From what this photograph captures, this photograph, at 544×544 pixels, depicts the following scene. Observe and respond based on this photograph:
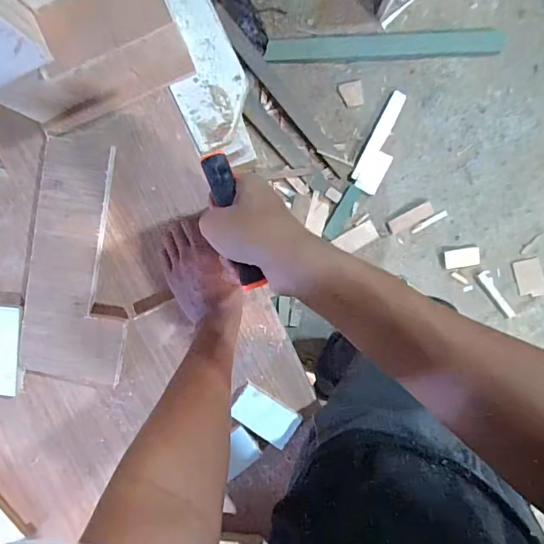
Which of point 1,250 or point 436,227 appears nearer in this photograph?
point 1,250

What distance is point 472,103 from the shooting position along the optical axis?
1209 millimetres

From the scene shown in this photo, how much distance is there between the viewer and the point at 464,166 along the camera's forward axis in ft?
4.046

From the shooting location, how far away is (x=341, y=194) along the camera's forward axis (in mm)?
1243

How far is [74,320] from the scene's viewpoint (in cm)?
54.3

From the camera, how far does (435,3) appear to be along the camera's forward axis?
1.185 m

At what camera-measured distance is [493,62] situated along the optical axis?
3.903 ft

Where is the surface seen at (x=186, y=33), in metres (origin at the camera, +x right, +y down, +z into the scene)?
(-0.101, -0.282, 0.525)

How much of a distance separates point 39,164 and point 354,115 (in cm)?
91.6

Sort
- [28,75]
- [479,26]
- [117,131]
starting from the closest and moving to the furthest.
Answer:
[28,75], [117,131], [479,26]

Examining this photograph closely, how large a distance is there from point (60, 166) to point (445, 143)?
1.036 metres

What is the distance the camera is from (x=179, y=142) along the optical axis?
54.1 centimetres

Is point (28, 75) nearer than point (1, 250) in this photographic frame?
Yes

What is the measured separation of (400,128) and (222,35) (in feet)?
2.651

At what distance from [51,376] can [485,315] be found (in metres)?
1.134

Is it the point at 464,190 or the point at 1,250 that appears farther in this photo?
the point at 464,190

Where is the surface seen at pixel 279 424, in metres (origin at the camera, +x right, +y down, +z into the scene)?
(0.009, 0.186, 0.539)

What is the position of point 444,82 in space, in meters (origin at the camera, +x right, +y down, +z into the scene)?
(0.471, -0.515, 1.207)

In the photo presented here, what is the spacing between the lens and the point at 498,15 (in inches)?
45.90

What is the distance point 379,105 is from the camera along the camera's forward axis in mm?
1218

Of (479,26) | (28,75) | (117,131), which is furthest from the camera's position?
(479,26)

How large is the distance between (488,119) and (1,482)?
1.333 meters

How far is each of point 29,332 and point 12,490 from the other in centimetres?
21.9
